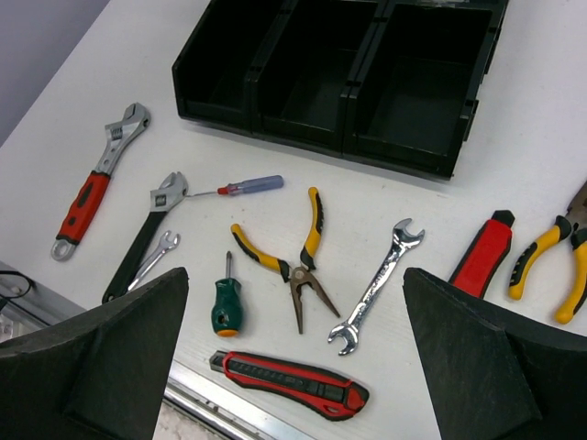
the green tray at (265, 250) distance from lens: Not in the image
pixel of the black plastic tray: (312, 128)
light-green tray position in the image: Not visible
